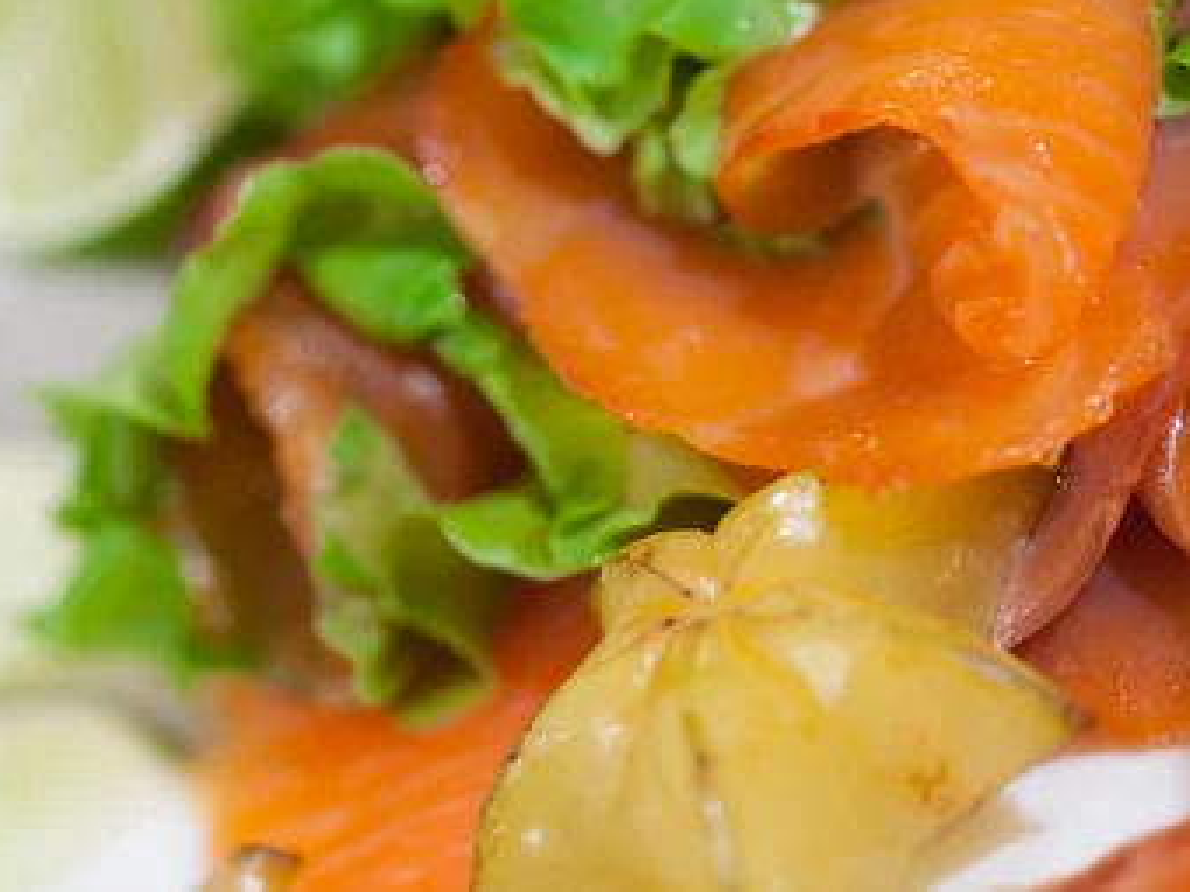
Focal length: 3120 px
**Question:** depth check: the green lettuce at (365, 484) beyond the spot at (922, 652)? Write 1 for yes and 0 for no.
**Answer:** 1

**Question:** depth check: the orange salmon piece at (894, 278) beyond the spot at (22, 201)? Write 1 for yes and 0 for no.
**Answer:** 0

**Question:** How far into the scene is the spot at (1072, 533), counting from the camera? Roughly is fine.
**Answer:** about 0.17 m

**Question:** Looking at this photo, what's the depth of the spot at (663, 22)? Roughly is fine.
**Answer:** about 0.18 m

